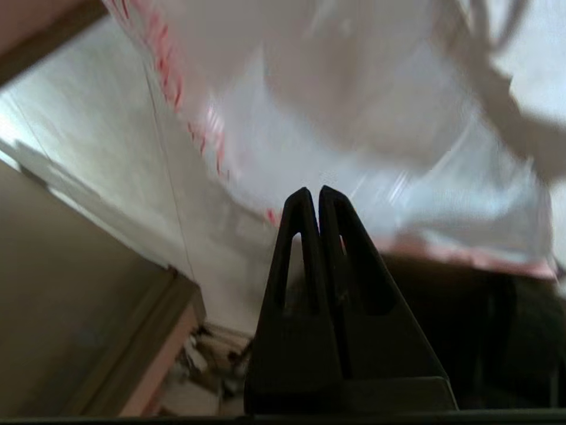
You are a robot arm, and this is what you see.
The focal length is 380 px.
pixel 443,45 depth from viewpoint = 27cm.
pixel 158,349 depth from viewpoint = 88cm.
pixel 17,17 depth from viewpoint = 29cm.
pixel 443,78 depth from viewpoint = 27cm.
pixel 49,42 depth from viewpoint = 33cm.
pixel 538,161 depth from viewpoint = 32cm.
